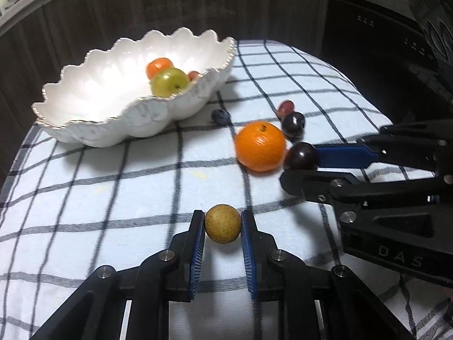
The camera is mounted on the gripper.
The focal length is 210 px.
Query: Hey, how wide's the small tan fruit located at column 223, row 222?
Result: About 2.0 cm across.
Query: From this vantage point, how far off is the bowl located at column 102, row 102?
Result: The bowl located at column 102, row 102 sits about 27.2 cm away.
